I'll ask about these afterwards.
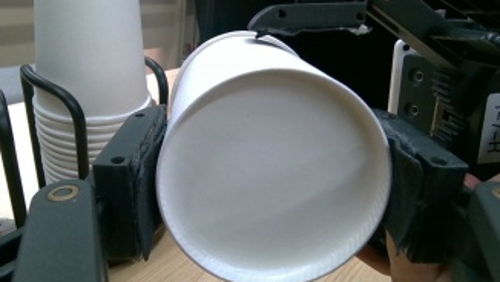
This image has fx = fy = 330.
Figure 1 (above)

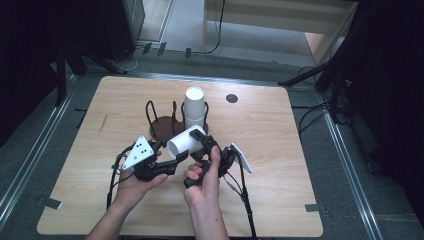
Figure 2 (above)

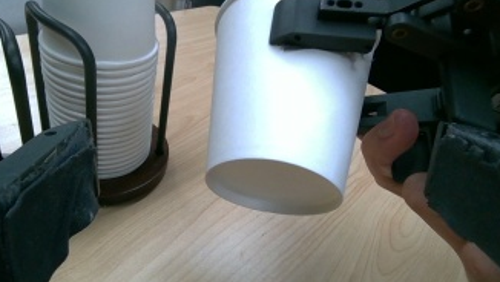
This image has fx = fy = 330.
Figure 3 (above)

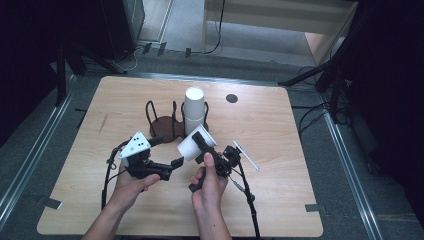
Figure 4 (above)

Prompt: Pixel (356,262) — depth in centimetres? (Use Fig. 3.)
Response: Roughly 26.3 cm from the viewpoint.

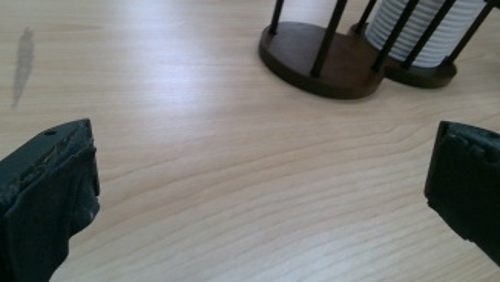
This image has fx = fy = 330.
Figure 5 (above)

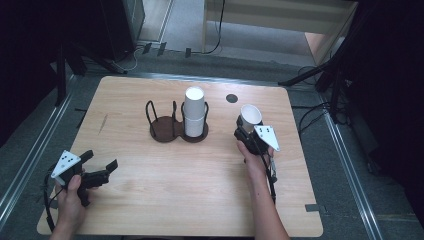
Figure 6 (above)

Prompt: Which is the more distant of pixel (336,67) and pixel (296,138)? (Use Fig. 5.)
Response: I think pixel (336,67).

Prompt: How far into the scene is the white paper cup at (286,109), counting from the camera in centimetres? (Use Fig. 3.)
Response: It's roughly 11.9 cm from the lens.

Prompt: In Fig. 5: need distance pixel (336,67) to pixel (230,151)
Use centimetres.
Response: 12.8 cm

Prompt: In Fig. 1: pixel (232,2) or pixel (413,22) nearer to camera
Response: I'd say pixel (413,22).

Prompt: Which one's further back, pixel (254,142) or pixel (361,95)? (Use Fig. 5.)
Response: Pixel (361,95) lies farther out.

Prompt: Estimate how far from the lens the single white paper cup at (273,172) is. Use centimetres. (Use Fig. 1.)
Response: The depth is 8.3 cm.

